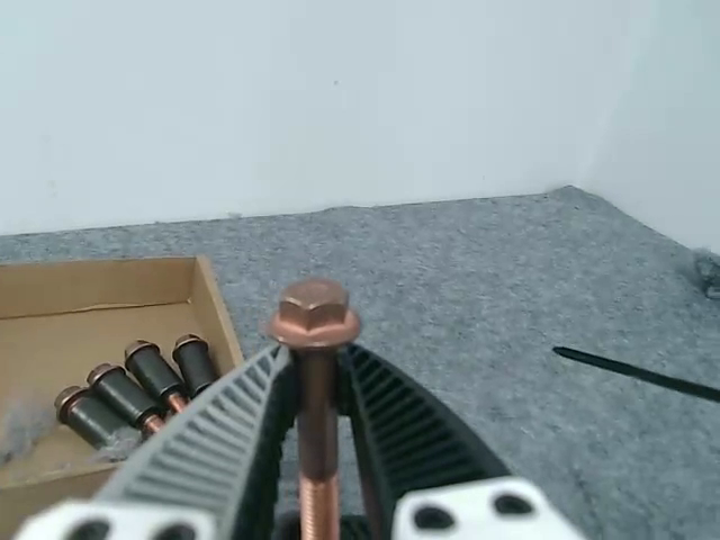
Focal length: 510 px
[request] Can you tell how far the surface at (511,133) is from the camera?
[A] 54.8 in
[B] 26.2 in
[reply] B
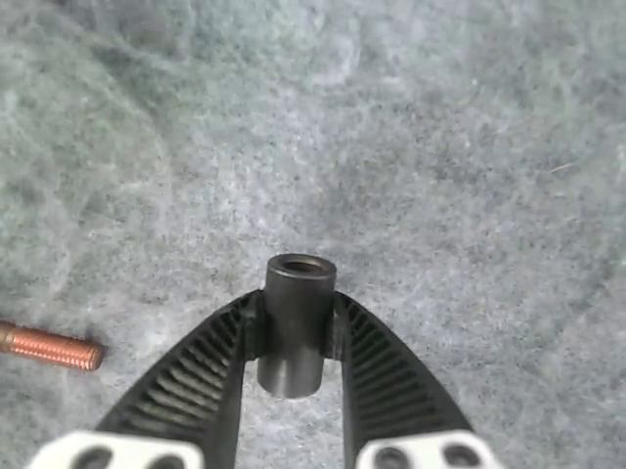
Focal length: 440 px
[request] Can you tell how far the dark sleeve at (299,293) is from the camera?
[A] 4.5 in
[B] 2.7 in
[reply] A
